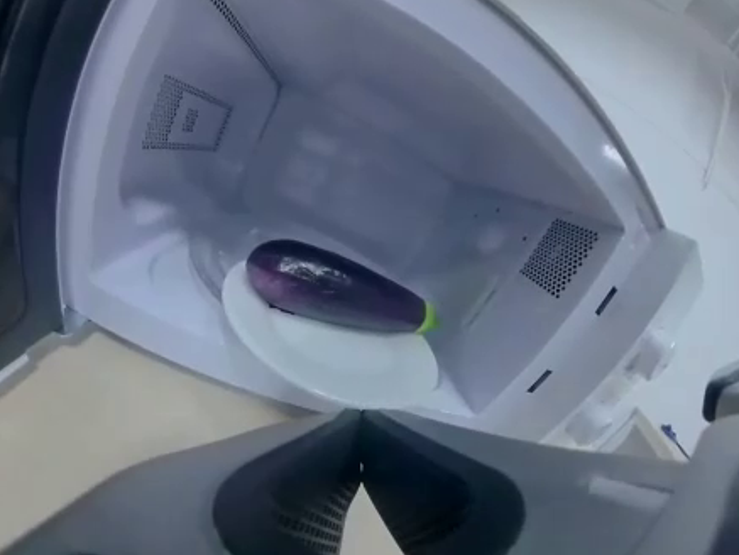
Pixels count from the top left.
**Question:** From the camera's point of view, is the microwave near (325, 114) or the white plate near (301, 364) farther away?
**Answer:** The microwave

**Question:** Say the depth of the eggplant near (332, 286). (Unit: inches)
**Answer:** 5.7 inches

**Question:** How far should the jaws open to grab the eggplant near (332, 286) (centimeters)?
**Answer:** 3.9 centimeters

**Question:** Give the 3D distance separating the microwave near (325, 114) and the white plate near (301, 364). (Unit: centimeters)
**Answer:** 30.6 centimeters

